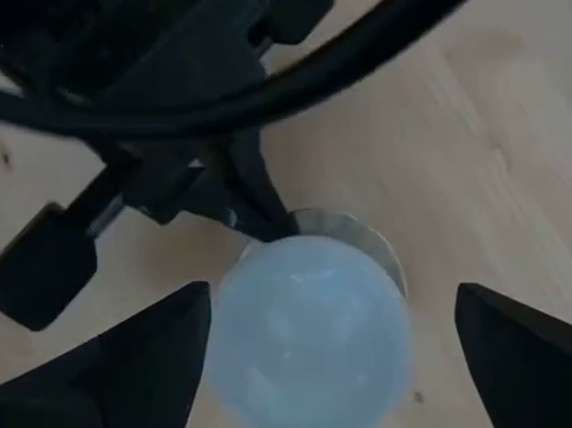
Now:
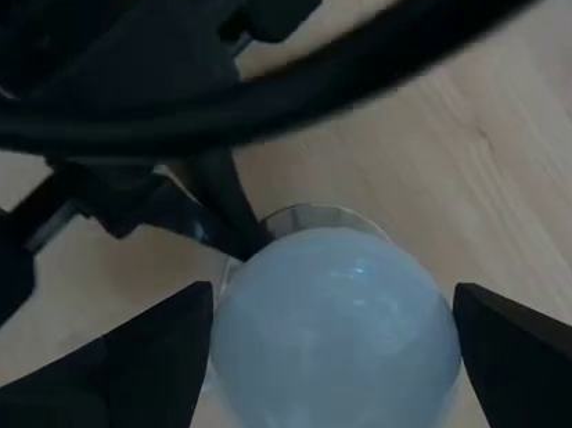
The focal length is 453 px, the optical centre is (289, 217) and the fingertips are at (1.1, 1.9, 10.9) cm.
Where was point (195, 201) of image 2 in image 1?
[229, 191]
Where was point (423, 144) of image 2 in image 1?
[439, 156]
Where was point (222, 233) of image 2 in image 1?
[254, 219]
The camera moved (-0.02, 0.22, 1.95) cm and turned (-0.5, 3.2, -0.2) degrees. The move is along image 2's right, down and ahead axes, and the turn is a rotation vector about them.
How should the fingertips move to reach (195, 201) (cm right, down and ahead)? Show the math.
Same point in image 1: (229, 191)
Lens distortion: too large to triangulate
Estimated depth ≈ 17.4 cm
Right of the camera = (x − centre x) × depth / focal length = (195 − 289) × 17.4 / 453 = -3.6 cm
Down from the camera = (y − centre y) × depth / focal length = (201 − 217) × 17.4 / 453 = -0.6 cm
Offset = (right, down, depth) − fingertips = (-3.6, -0.6, 17.4) − (1.1, 1.9, 10.9) = (-4.7, -2.5, 6.5) cm
Between the fingers? no
